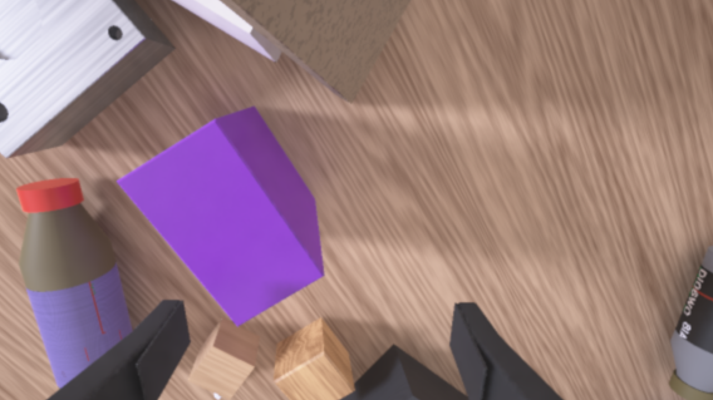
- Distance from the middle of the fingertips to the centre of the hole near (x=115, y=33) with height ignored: 143 mm
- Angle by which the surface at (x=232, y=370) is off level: 0°
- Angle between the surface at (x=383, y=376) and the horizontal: 90°
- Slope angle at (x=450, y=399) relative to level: 90°
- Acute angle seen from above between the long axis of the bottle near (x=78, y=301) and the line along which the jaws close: 88°
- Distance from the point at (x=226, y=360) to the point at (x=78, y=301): 100 mm
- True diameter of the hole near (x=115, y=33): 7 mm
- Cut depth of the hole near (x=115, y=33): 8 mm
